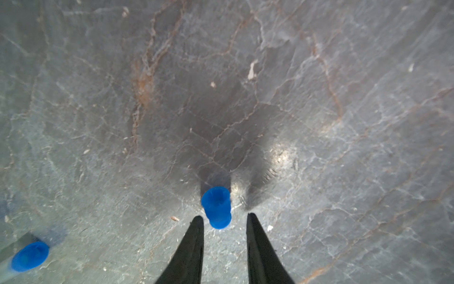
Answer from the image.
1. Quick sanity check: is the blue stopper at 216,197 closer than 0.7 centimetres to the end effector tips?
Nope.
